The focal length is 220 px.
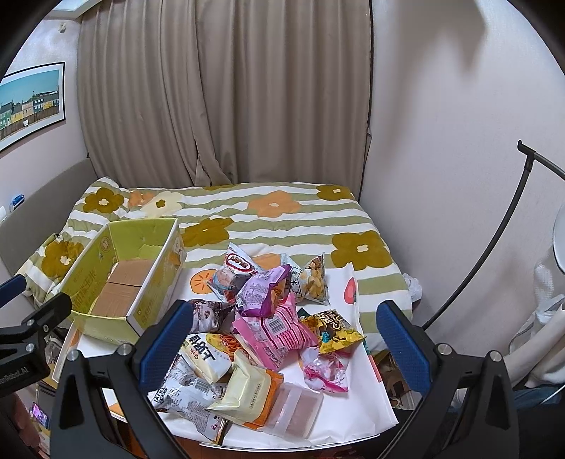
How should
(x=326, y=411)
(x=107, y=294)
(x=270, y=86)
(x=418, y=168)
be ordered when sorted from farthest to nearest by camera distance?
(x=270, y=86), (x=418, y=168), (x=107, y=294), (x=326, y=411)

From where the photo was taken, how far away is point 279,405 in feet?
0.854

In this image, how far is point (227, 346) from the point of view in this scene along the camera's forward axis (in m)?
0.310

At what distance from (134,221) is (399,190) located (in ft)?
3.894

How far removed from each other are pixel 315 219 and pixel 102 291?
3.187 feet

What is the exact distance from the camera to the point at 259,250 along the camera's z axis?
896 mm

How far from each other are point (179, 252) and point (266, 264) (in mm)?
384

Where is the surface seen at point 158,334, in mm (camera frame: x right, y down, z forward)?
(-57, 43, 80)

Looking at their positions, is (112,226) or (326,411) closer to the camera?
(326,411)

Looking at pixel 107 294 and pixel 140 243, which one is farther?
pixel 140 243

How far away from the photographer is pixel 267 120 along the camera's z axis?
4.151 feet

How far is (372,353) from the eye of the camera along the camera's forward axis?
617 millimetres

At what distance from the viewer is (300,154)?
1482mm

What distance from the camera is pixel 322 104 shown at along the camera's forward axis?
49.83 inches

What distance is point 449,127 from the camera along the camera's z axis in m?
0.567

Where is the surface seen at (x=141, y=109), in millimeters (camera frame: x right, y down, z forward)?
(-1027, -945, 1094)

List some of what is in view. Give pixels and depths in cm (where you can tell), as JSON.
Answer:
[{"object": "barcode", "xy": [275, 323], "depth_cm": 33.2}, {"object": "yellow-and-black foil bag", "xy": [335, 328], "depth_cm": 34.4}, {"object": "clear plastic tub", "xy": [295, 405]}, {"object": "green-striped flowered quilt", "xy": [282, 215], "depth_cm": 112.7}]
